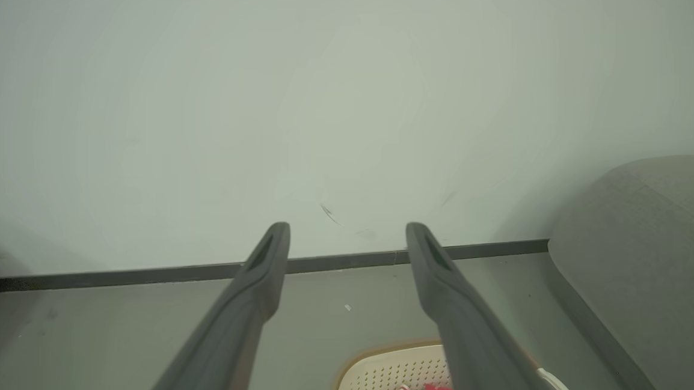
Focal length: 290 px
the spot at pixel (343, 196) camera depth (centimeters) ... 59.1
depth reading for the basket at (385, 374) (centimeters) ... 42.0
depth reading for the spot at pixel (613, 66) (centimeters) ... 47.7
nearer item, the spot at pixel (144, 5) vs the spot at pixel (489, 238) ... spot at pixel (144, 5)
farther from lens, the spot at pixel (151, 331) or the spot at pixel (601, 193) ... spot at pixel (151, 331)
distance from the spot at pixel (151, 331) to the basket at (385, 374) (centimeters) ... 47.8
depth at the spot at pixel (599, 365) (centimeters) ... 50.9
